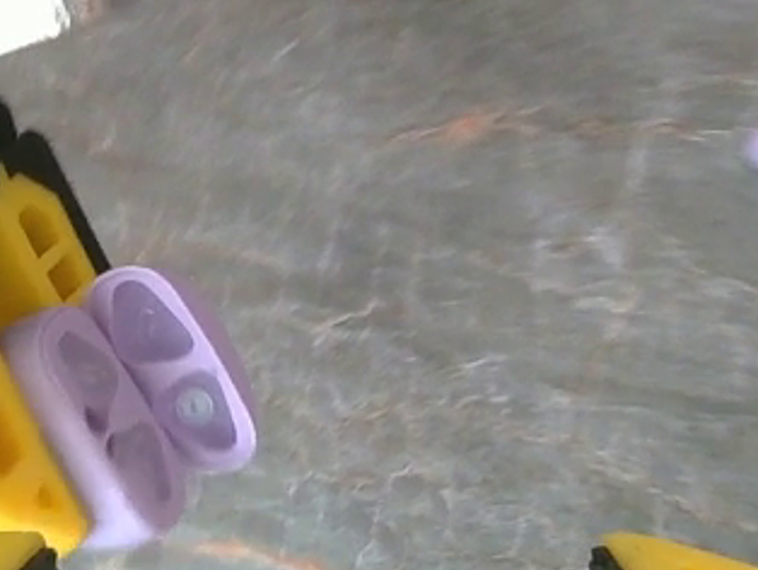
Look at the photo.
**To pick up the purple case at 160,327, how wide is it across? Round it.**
2 centimetres.

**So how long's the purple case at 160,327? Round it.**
5 centimetres.

